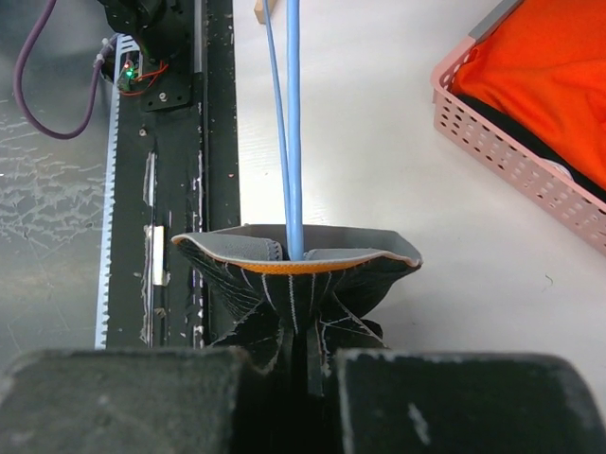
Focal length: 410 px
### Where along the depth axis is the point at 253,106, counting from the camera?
51.1 cm

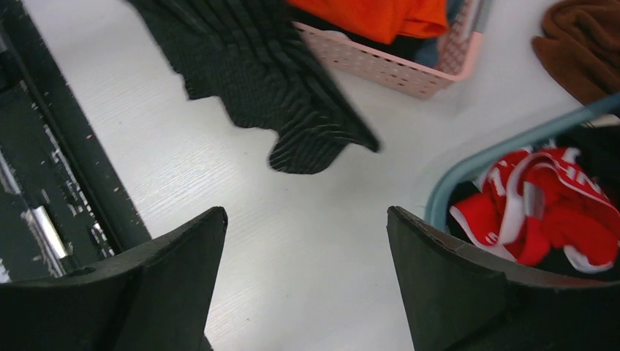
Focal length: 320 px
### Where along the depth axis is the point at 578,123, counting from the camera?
34.0 cm

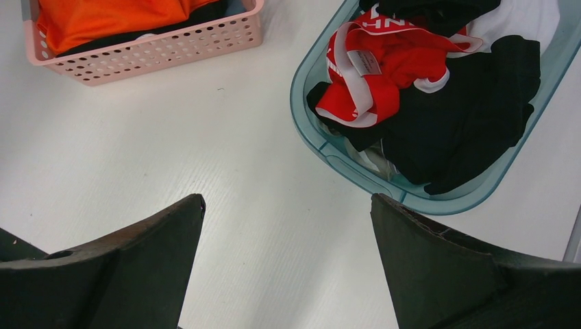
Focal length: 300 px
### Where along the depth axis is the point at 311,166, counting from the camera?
40.2 cm

